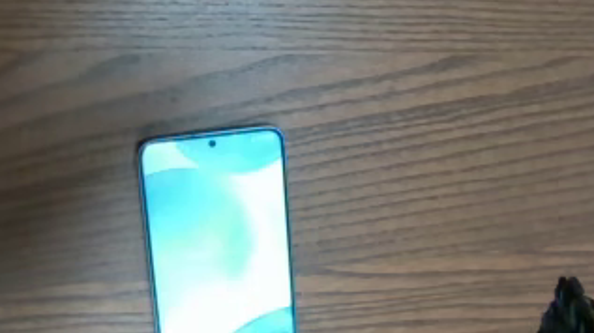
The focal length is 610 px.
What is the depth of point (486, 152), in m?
0.357
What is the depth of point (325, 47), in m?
0.324
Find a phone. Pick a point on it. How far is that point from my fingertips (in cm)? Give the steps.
Where the fingertips would meet: at (253, 321), depth ≈ 9.5 cm
Phone: at (210, 173), depth ≈ 30.9 cm
Forward = object depth − fingertip depth = 30.9 − 9.5 = 21.4 cm
Right of the fingertips ≈ -2.4 cm
Down from the fingertips ≈ 0.0 cm
Total distance = √(forward² + right² + down²) = √(21.4² + (-2.4)² + 0.0²) = 21.5 cm
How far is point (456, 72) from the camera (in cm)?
34.5
